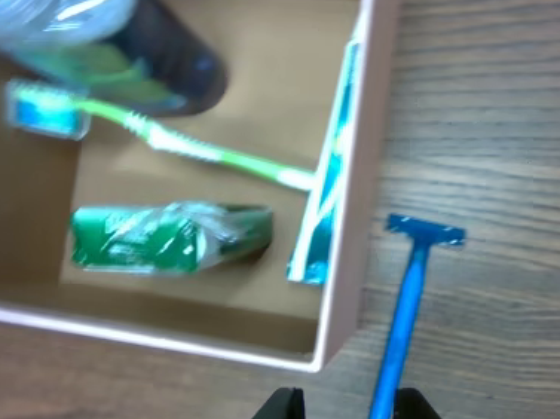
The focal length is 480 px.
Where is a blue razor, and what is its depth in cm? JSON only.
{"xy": [430, 234], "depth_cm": 26.1}
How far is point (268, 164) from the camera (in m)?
0.269
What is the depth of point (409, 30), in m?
0.269
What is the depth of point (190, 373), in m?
0.277
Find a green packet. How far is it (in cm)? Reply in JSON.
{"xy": [180, 236], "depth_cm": 19.3}
